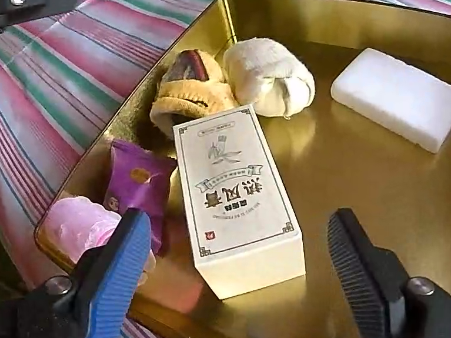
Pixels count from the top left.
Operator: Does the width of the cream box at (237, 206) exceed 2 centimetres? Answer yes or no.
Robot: yes
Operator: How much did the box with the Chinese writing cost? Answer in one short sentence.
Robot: I can't tell from the photo what the box cost.
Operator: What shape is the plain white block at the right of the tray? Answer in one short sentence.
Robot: It is a flat rectangular block.
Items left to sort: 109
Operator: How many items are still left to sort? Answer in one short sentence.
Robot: There are 109 items left to sort.
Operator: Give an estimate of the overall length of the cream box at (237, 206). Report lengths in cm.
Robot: 10.6
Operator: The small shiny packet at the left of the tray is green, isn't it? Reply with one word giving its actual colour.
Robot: Purple
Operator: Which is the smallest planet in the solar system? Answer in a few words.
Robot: Mercury is the smallest
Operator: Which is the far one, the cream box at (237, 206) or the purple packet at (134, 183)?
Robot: purple packet
